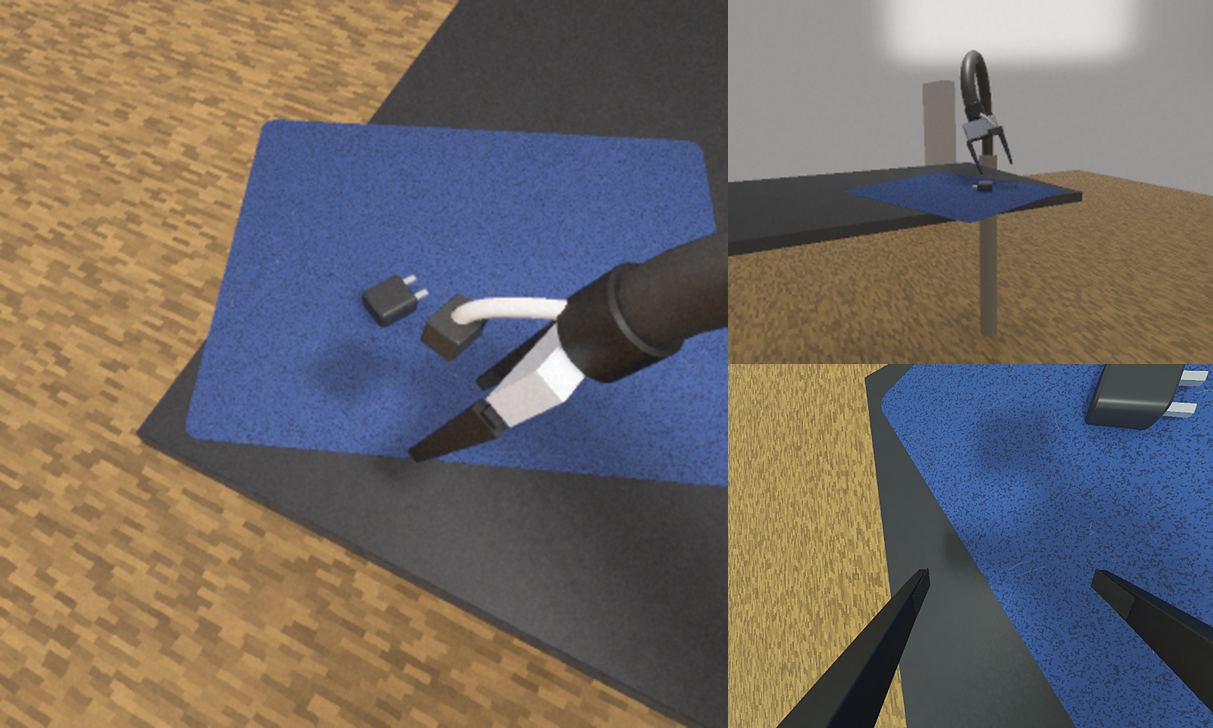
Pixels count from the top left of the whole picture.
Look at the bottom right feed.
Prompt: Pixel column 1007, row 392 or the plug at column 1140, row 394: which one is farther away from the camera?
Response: Pixel column 1007, row 392 is deeper.

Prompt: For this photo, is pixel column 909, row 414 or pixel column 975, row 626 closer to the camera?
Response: Pixel column 975, row 626 is the nearer one.

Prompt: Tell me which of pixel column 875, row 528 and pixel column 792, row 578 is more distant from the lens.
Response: The more distant is pixel column 792, row 578.

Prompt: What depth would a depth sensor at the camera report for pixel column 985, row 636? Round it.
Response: It's roughly 6 inches from the lens.

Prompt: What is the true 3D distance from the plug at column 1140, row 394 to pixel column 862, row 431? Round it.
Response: approx 75 inches

